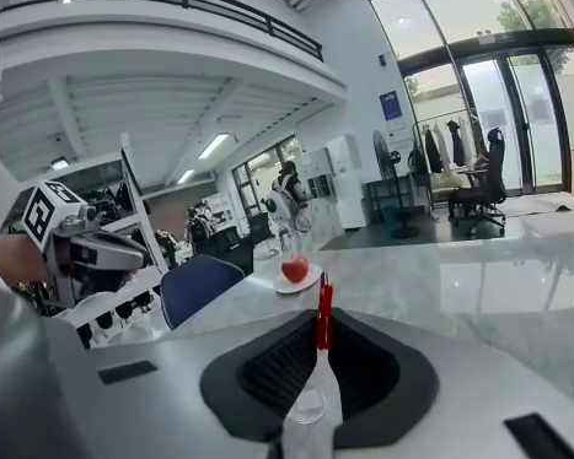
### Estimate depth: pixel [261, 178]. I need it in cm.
Roughly 520 cm.

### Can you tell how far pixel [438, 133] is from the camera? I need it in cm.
189 cm.

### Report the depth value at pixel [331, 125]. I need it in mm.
Its depth is about 3194 mm.

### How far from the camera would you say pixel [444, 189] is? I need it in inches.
95 in from the camera.

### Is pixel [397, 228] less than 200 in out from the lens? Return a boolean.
True

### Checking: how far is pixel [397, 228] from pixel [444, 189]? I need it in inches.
Around 49 in, point to point.

